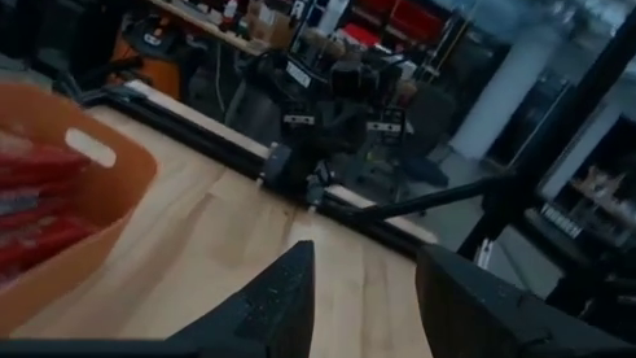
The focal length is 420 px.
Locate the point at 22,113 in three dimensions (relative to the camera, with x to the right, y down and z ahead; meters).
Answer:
(-0.298, -0.066, 0.432)

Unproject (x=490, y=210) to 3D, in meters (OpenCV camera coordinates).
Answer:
(0.328, 0.061, 0.784)

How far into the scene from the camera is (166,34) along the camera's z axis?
271.9 cm

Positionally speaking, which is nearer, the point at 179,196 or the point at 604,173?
the point at 179,196

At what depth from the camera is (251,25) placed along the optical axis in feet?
8.883

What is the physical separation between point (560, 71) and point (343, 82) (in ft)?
14.027

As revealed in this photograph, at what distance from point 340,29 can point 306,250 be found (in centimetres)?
276.7

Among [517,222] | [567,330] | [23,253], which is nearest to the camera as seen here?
[567,330]

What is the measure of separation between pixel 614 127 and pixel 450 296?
4.894 metres

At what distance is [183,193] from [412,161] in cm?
342.9

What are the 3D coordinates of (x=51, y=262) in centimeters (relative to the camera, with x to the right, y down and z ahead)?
(-19.5, 6.1, 30.9)

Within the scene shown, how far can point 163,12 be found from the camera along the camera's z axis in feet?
8.632

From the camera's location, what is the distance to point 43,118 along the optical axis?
44.0 cm

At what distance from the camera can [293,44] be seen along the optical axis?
255.2cm

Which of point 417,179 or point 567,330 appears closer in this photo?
point 567,330

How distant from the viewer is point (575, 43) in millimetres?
4030

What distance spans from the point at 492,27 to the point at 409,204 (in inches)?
153.08

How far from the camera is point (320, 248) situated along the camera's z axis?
67.5cm

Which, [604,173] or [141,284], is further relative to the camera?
[604,173]

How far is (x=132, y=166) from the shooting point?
437 mm

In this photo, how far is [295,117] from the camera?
62.2 centimetres

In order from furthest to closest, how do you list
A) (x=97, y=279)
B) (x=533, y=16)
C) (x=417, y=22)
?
(x=533, y=16) > (x=417, y=22) > (x=97, y=279)

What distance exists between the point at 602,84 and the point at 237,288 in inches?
25.85
